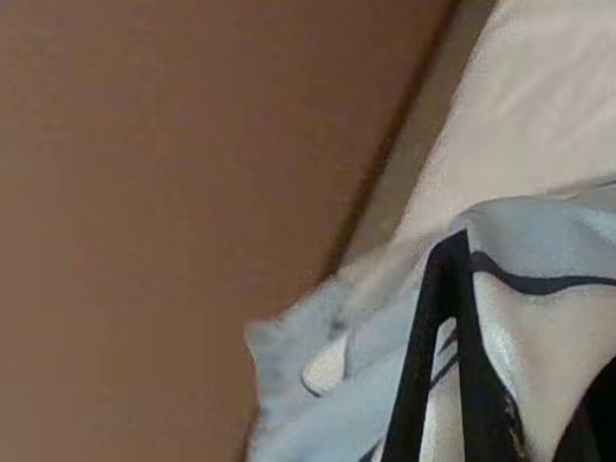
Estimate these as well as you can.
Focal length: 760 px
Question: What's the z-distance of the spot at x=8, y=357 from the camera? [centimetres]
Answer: 128.5

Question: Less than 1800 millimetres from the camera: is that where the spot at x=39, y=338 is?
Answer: yes

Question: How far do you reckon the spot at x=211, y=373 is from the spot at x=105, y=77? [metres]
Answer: 0.578

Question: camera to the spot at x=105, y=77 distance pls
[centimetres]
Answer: 146.1

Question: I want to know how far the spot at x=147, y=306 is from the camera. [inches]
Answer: 57.2

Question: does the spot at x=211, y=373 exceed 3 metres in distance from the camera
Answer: no

